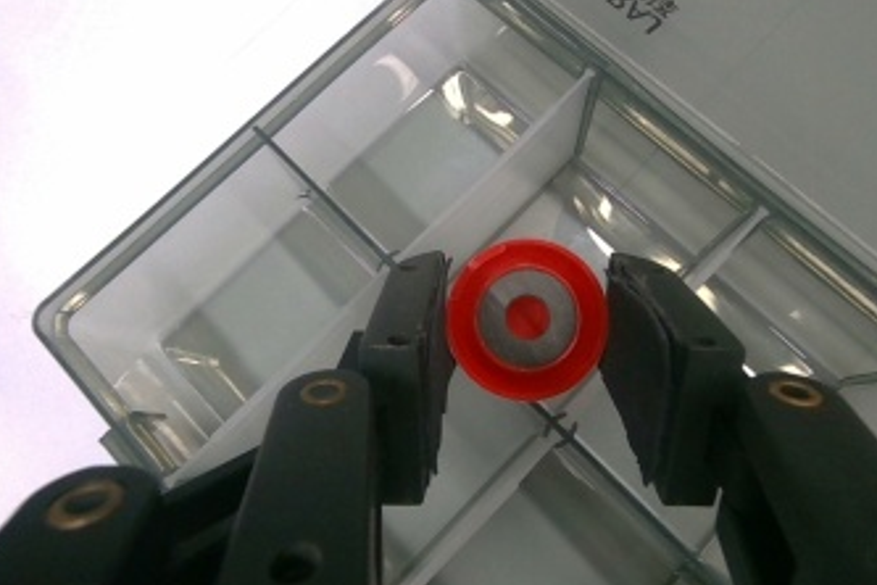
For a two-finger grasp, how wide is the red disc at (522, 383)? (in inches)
Close to 0.9 in.
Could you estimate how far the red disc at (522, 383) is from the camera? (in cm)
It's about 9.0 cm away.
